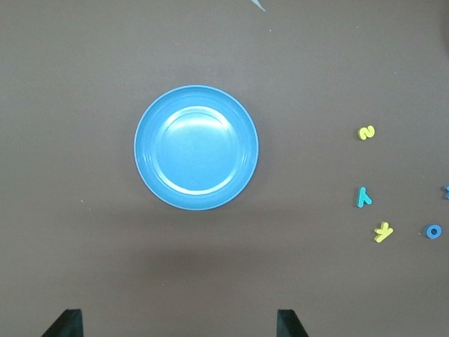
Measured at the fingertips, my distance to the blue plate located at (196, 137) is 40.2cm.
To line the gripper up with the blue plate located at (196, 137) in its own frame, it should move 0.1cm right and 11.7cm up.
